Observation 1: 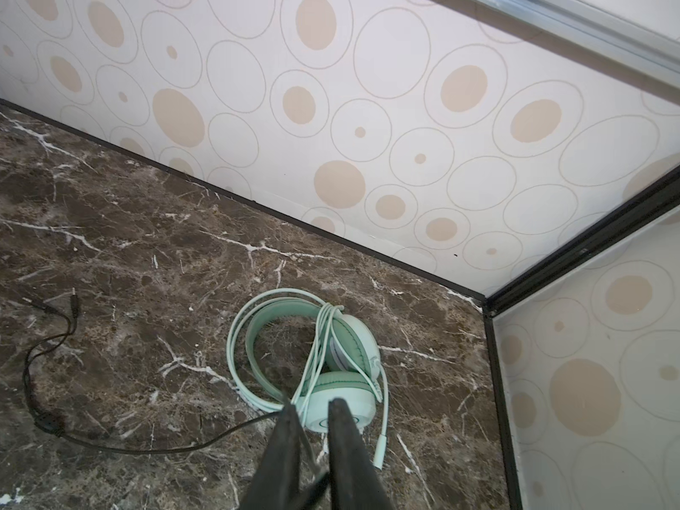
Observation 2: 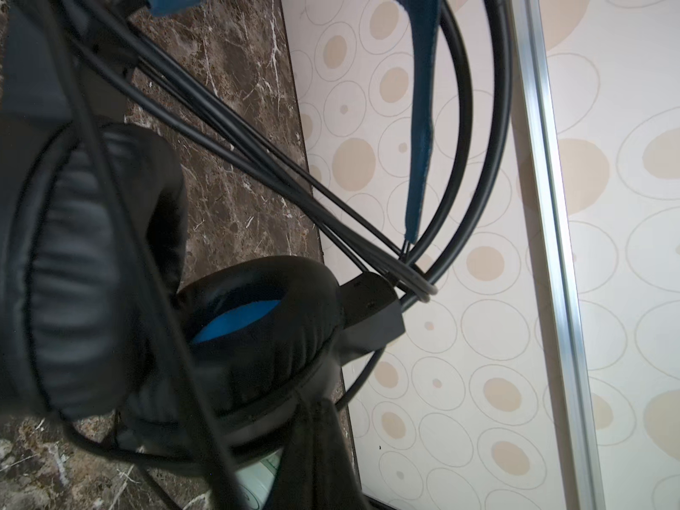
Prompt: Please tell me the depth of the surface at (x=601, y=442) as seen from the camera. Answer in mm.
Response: ~477 millimeters.

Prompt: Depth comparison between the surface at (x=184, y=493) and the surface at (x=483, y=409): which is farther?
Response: The surface at (x=483, y=409).

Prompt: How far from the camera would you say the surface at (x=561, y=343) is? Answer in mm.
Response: ~456 millimeters.

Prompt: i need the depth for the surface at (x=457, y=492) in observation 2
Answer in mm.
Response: ~611 millimeters.

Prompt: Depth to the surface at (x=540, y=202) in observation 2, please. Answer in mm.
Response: ~440 millimeters.

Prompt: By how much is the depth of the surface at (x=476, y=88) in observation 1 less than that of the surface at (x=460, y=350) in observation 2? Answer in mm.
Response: 156 millimeters.

